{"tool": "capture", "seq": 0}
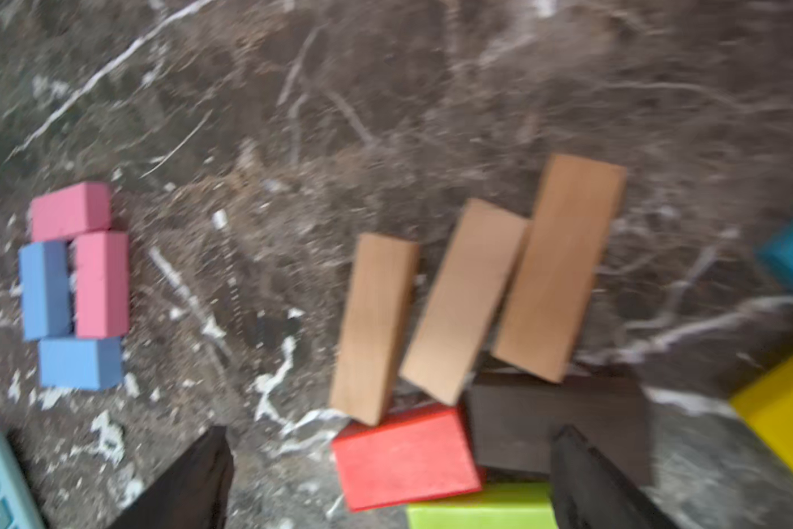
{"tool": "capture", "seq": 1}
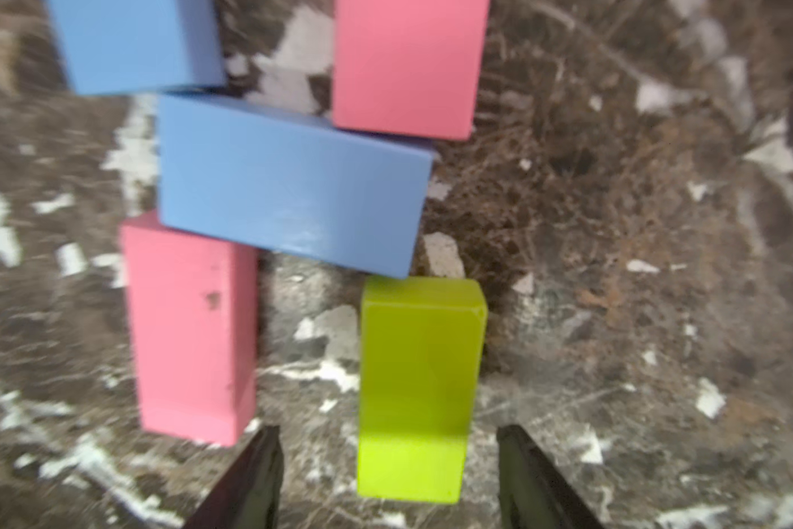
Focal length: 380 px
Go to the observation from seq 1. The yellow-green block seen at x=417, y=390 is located 0.015 m from the end effector's fingertips.
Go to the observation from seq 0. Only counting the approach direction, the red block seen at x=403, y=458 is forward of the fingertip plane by 0.039 m.
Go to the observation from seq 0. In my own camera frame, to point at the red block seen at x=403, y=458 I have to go down.
